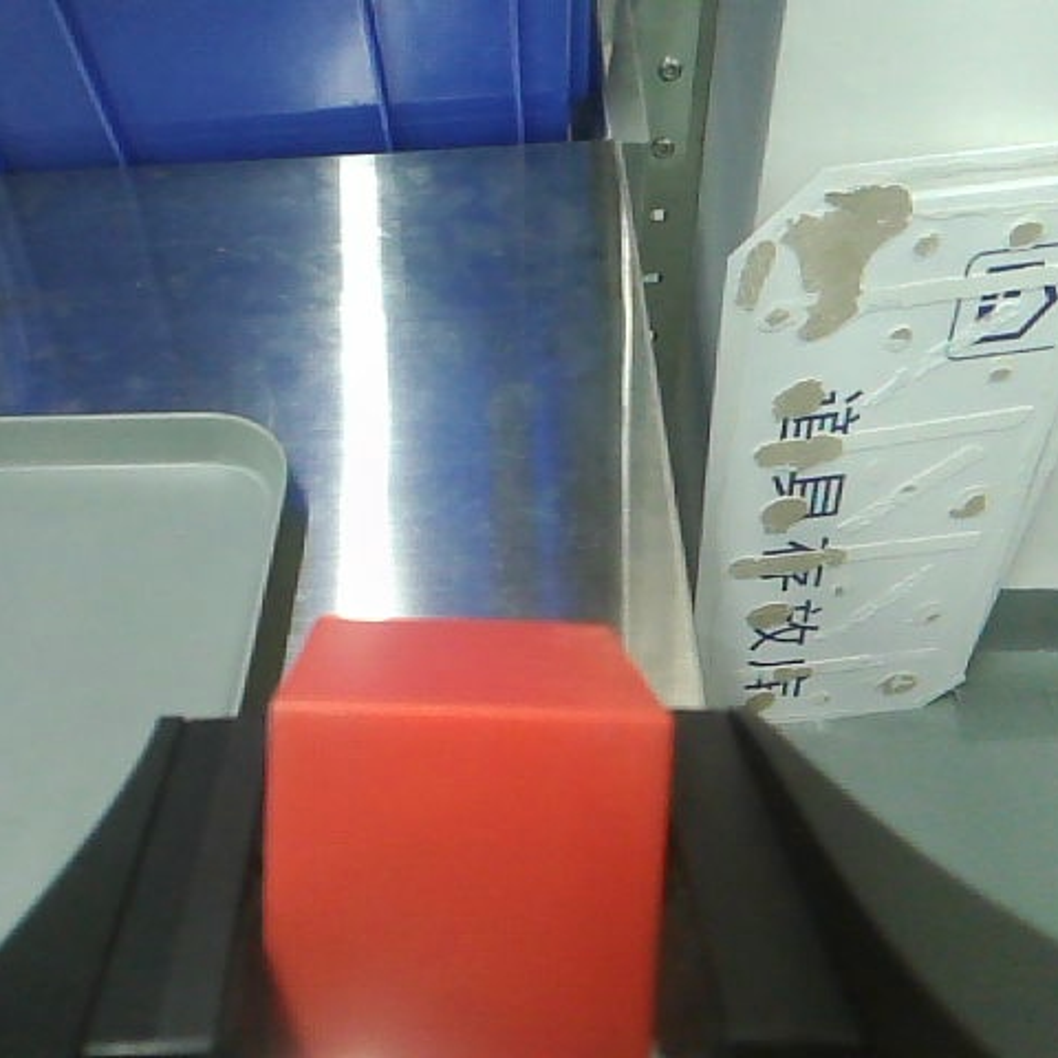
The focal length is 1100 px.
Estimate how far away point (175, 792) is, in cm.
9.6
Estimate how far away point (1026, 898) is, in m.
1.05
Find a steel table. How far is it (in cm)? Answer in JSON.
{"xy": [411, 309], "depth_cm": 44.4}
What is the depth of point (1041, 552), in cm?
106.7
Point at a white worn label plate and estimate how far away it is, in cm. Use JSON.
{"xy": [915, 441], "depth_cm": 91.5}
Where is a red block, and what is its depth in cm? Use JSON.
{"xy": [468, 829], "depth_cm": 8.6}
